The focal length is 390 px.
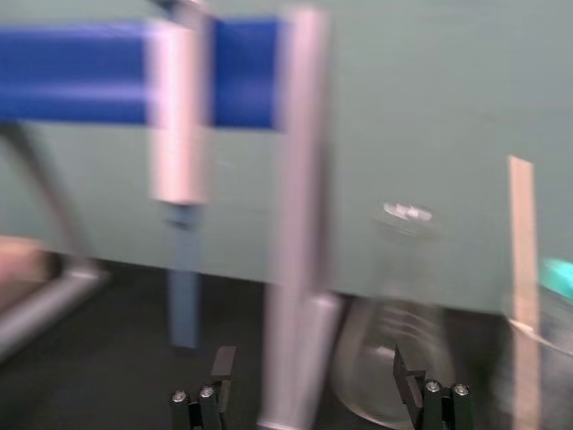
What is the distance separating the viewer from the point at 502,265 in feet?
2.032

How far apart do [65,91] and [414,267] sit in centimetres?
26.7

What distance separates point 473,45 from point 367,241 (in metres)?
0.332

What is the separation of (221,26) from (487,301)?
61.2cm

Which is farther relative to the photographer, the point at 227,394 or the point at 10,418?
the point at 10,418

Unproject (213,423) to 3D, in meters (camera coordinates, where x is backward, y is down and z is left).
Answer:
(-0.140, 0.075, 0.026)

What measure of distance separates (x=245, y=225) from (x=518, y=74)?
498 millimetres

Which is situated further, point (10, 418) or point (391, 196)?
point (391, 196)

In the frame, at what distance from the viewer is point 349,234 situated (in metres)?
0.676

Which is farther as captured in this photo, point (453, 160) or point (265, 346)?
point (453, 160)

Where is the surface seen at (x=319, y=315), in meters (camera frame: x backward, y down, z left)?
(-0.361, 0.093, -0.031)

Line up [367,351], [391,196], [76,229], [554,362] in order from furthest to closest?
[391,196], [76,229], [367,351], [554,362]

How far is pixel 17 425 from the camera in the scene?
28.8cm

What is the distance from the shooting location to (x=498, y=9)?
1.625 feet

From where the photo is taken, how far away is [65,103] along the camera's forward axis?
10.99 inches

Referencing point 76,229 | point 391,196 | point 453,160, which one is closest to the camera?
point 76,229

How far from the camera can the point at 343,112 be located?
0.601 meters

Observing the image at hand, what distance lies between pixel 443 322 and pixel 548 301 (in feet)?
0.464

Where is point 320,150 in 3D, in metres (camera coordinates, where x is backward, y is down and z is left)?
(-0.266, -0.044, -0.023)

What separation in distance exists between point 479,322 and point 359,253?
1.048ft

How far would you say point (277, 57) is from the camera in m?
0.234

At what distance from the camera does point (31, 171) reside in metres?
0.372

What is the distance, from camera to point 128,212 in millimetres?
819
